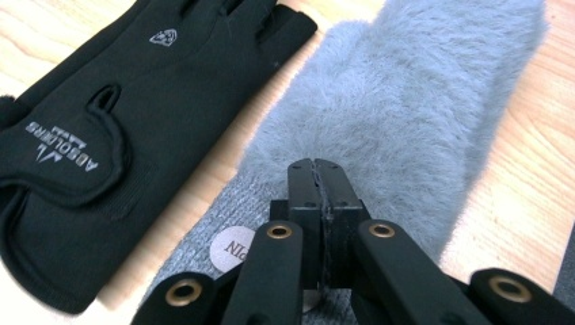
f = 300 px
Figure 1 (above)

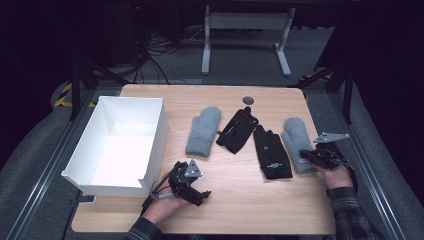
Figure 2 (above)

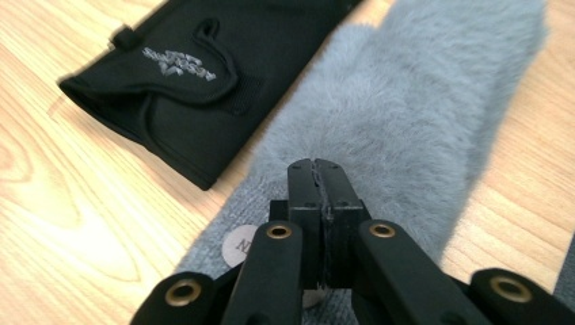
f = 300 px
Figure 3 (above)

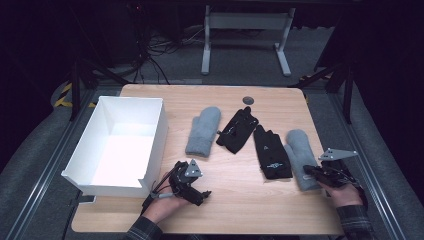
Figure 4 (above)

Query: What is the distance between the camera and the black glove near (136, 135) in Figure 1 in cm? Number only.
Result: 12.3
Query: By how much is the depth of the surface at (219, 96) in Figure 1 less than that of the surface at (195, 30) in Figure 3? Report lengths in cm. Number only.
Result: 2.3
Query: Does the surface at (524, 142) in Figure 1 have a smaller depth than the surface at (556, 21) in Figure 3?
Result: Yep
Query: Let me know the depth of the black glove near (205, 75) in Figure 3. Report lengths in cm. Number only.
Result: 13.9
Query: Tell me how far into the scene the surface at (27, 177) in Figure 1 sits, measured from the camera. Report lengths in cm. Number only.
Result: 11.4
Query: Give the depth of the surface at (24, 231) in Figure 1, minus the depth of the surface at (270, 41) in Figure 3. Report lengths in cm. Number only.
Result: -4.4
